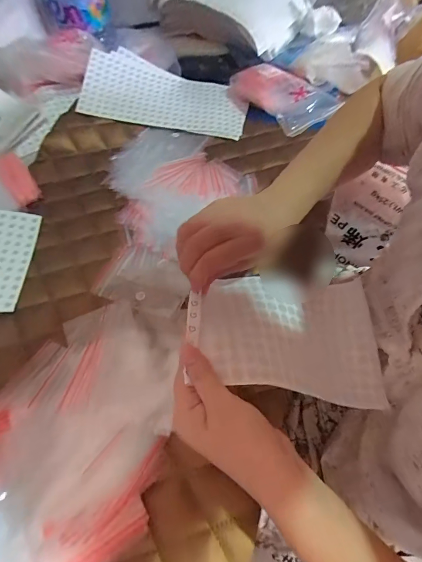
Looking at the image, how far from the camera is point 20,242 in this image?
384 millimetres

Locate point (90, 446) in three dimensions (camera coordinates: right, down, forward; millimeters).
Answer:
(-98, 135, 259)

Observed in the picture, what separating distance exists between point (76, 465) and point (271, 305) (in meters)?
0.211

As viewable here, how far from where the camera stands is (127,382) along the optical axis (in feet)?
0.958

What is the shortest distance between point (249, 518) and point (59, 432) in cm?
16.6

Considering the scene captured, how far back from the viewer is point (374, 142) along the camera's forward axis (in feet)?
1.075

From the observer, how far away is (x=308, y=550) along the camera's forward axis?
188mm

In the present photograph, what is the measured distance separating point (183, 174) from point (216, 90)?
22.6 centimetres

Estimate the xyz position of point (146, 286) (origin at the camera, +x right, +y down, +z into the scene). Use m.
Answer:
(-0.071, 0.006, 0.352)

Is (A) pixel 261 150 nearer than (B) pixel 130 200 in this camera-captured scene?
No

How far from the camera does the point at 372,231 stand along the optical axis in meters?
0.687

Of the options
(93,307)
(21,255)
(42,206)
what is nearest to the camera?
(93,307)

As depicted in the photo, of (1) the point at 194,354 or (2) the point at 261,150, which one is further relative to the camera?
(2) the point at 261,150

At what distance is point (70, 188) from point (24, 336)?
0.208 meters

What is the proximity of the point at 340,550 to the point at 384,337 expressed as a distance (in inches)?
6.92

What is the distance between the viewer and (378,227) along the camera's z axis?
675 millimetres

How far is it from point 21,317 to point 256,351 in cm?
25.2

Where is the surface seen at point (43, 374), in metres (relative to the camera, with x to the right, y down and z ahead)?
(-0.157, 0.088, 0.298)

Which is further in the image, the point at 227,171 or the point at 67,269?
the point at 227,171

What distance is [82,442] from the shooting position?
0.853 feet

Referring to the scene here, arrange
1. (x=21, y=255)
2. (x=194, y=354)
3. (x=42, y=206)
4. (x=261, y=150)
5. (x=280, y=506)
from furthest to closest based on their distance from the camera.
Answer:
1. (x=261, y=150)
2. (x=42, y=206)
3. (x=21, y=255)
4. (x=194, y=354)
5. (x=280, y=506)

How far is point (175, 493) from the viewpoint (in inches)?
9.96

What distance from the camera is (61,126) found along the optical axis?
1.533 ft
